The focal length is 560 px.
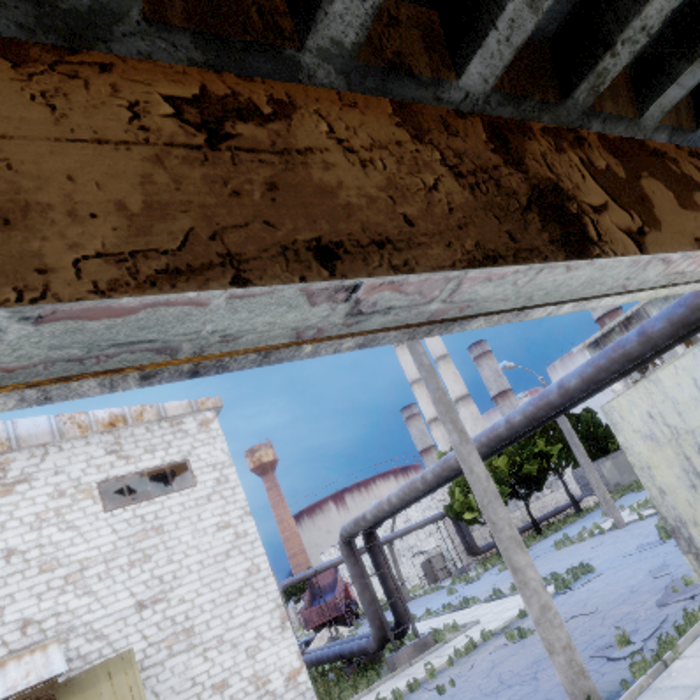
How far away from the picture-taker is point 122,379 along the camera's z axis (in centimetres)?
120

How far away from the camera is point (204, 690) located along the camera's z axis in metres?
16.9

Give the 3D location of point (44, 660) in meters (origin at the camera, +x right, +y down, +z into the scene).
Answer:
(-7.74, 8.03, 15.24)

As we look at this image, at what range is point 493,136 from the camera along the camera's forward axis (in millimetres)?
1830

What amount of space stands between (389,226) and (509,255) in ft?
1.24

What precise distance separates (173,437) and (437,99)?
2008 cm

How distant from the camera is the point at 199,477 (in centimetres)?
2002

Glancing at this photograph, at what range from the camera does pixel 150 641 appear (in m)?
17.0

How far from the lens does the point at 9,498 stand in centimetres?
1762

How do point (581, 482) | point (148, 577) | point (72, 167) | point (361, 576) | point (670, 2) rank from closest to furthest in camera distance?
point (72, 167) → point (670, 2) → point (148, 577) → point (361, 576) → point (581, 482)

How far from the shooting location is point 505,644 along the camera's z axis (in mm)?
15365

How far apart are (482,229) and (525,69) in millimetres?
726

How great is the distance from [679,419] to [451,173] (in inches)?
175

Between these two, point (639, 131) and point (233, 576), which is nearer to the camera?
point (639, 131)

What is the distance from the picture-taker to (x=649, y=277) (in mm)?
2161

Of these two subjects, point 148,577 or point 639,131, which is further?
point 148,577

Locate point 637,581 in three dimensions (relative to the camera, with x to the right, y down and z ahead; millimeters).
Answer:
(8343, 6698, 15155)

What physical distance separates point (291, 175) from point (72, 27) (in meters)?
0.49

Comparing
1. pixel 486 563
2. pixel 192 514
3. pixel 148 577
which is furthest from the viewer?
pixel 486 563

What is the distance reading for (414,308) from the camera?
1.52 m

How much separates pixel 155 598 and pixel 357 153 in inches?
748

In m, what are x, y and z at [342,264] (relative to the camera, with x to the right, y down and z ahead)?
(-0.01, -0.18, 1.25)

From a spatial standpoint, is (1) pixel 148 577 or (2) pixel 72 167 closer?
(2) pixel 72 167
